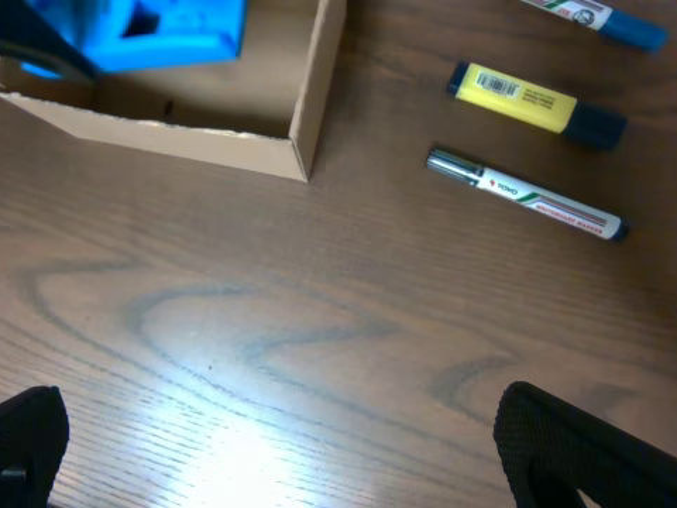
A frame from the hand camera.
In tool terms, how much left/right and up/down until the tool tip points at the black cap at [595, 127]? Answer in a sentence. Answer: Translate 21.1 centimetres to the right and 2.1 centimetres up.
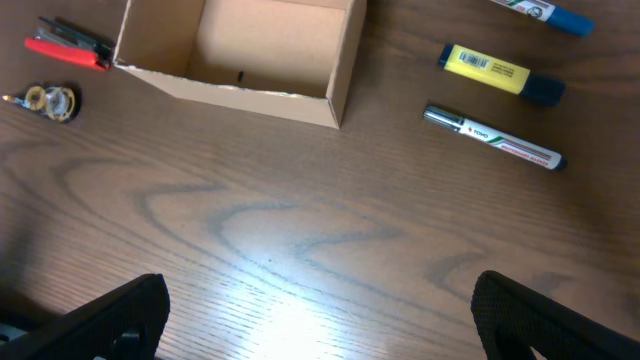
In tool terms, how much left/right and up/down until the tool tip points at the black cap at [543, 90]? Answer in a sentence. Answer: Translate 21.1 centimetres to the right and 2.1 centimetres up.
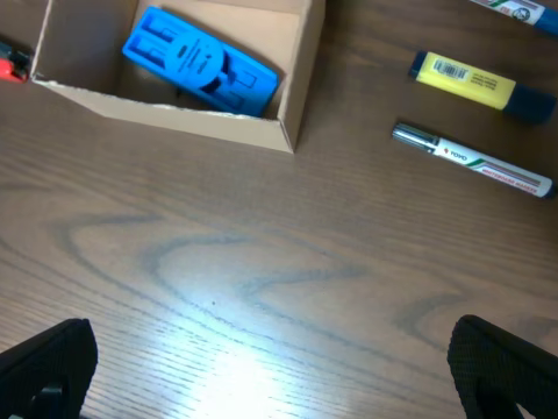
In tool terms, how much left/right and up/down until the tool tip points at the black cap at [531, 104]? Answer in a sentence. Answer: Translate 21.0 centimetres to the right and 2.2 centimetres up.
